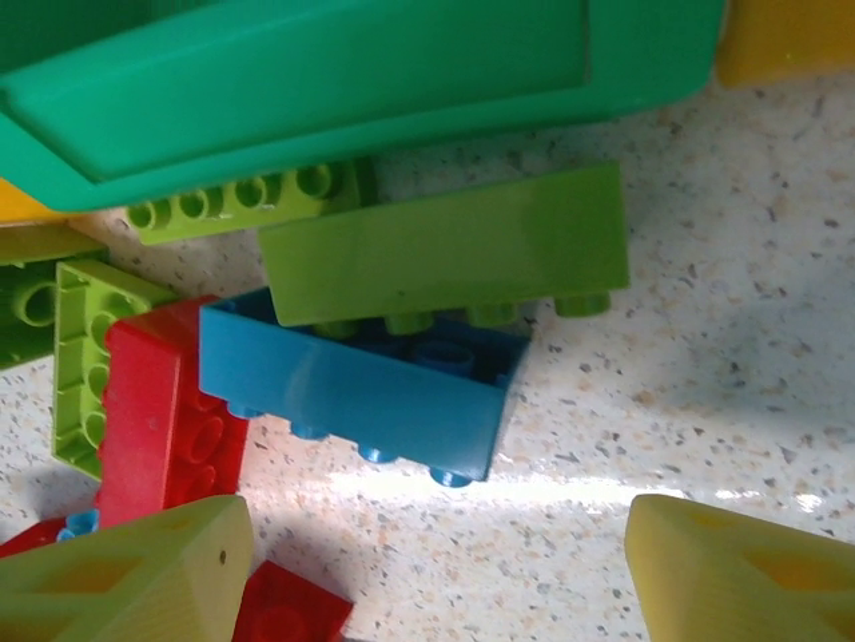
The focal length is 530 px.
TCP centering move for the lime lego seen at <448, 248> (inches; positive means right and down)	[+0, -2]
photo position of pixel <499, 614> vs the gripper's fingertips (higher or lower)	lower
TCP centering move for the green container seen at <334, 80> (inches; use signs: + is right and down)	[-1, -3]
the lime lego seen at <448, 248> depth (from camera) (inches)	3
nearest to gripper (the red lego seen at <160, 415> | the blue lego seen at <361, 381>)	blue lego
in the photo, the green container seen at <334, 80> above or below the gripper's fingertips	above
